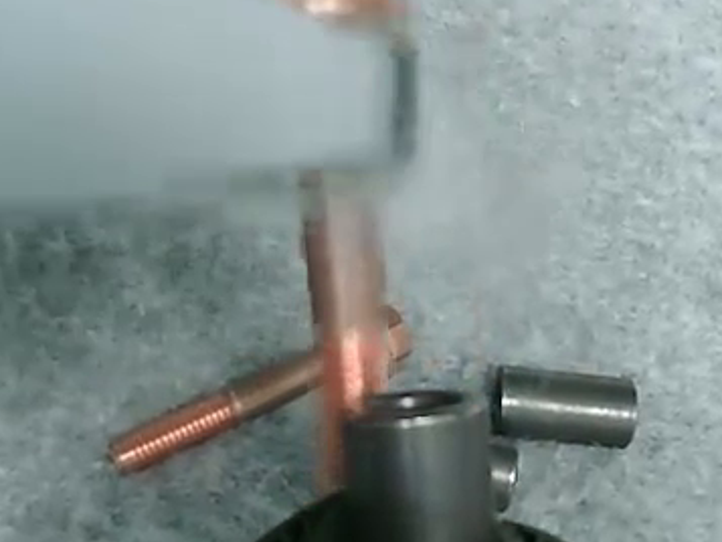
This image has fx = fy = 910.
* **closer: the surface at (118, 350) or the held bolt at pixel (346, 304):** the held bolt at pixel (346, 304)
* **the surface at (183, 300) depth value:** 24 cm
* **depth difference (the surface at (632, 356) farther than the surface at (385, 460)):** 13 cm
